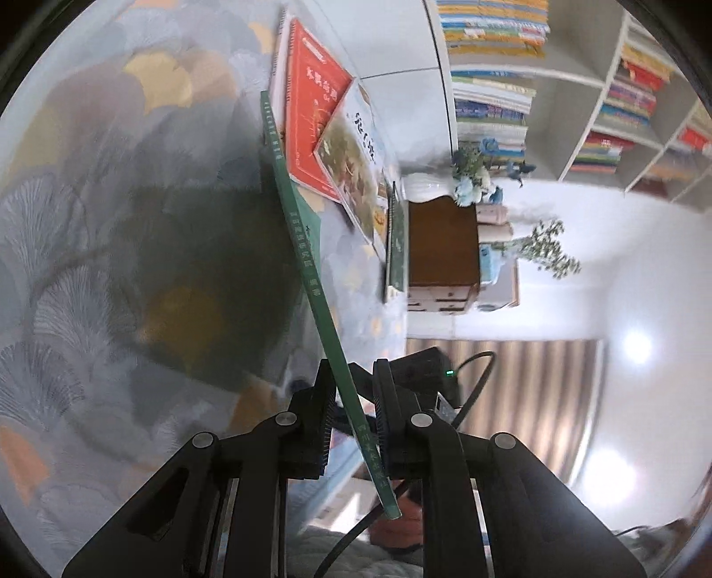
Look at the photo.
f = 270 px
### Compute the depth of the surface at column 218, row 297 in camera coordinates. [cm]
15.3 cm

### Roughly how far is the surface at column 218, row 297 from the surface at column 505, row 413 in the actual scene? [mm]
2206 mm

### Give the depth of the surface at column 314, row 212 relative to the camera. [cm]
26.8 cm

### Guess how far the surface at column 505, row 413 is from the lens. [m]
1.727 m

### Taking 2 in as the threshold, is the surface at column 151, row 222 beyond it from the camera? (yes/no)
yes

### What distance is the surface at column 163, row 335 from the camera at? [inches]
4.5 in

